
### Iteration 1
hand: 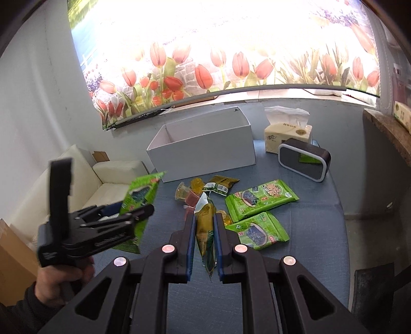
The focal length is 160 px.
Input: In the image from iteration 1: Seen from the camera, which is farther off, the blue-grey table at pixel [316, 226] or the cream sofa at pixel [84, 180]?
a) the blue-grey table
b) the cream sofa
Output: b

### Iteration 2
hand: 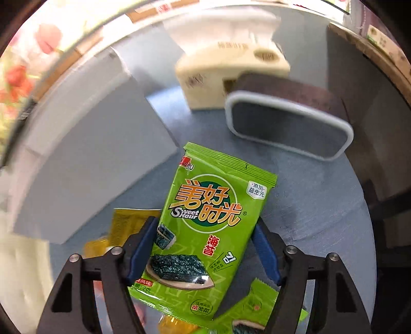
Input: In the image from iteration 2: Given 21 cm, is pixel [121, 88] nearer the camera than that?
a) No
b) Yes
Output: b
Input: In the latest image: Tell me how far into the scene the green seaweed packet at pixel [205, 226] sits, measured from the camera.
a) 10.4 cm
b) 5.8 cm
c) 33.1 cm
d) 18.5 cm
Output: a
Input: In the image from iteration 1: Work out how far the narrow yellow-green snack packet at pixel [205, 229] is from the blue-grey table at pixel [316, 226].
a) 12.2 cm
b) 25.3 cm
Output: b
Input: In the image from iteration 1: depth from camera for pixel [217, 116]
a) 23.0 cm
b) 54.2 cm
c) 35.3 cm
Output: b
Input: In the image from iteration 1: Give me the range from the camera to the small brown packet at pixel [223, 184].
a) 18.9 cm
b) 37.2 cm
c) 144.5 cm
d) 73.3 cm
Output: b
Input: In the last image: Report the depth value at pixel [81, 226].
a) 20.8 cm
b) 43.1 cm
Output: a
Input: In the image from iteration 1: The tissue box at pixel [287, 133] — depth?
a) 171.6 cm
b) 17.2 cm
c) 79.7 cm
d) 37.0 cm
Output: d
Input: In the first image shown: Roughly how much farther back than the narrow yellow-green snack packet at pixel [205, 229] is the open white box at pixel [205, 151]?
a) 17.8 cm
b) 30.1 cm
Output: b
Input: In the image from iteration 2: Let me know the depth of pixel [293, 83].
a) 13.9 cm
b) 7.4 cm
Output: a
